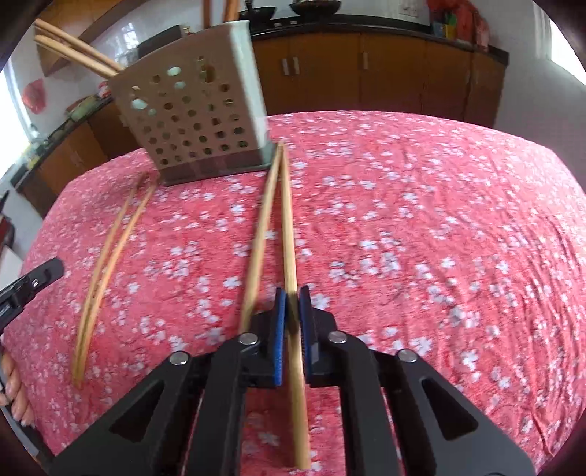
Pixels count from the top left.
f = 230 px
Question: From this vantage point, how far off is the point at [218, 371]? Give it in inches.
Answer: 2.2 in

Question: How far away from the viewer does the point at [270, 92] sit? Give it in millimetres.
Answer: 1088 mm

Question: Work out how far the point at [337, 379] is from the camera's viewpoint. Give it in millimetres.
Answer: 62 mm

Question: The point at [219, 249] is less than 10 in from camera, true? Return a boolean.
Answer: true

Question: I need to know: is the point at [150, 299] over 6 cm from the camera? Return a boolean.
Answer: true

